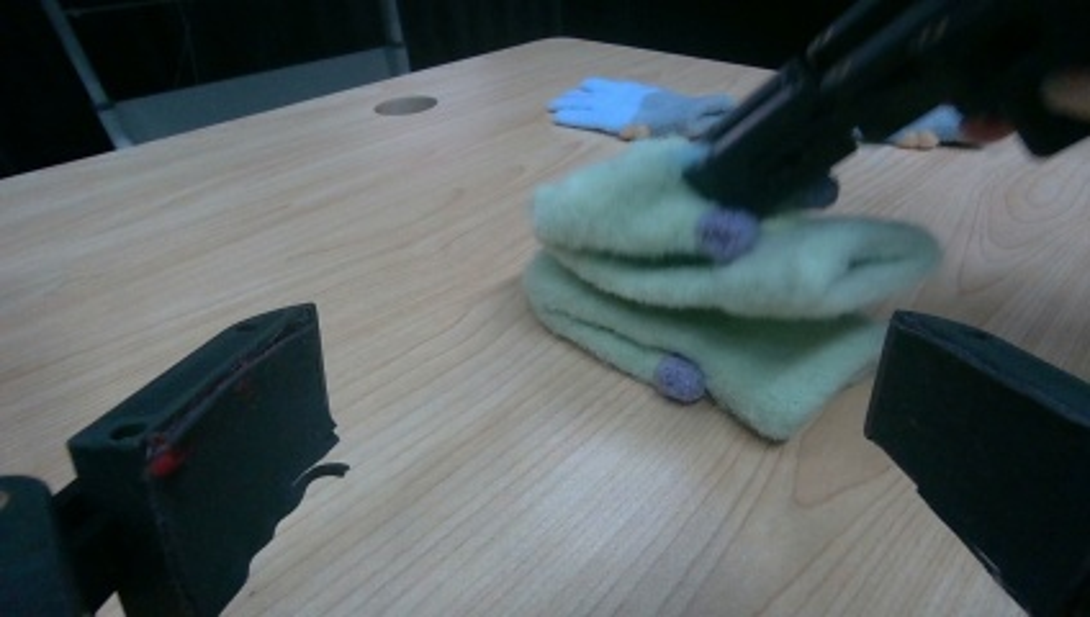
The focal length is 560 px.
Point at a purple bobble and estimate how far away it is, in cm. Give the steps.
Location: (679, 379)
Edges: (656, 368), (702, 391)
Apparent size = sqrt((702 - 656)**2 + (391 - 368)**2) = 51 px
Real size ~ 1.5 cm
Depth = focal length * real size / apparent size = 560 * 1.5 / 51 = 16.5 cm
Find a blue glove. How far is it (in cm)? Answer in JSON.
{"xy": [631, 109], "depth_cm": 37.1}
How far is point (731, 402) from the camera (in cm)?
16.2
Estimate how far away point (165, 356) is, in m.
0.20
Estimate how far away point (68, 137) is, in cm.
126.9
